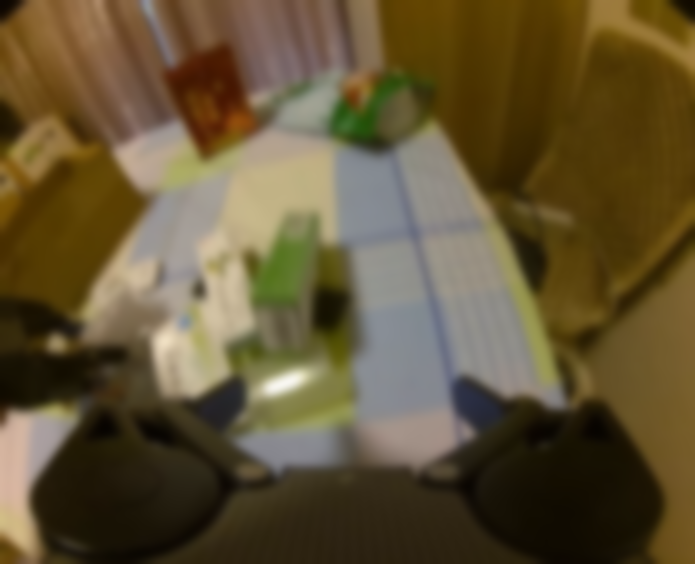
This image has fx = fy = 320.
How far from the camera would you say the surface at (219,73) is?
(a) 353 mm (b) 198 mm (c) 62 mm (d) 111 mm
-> a
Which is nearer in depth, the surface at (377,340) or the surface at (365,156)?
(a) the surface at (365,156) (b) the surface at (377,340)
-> b
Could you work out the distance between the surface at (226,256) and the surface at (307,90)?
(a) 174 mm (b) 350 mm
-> b
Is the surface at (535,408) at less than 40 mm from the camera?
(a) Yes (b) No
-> b
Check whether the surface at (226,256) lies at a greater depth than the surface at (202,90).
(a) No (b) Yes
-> a
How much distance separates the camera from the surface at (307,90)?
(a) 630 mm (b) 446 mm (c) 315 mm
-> b
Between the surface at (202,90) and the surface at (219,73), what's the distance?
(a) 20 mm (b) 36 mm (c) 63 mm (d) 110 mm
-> b
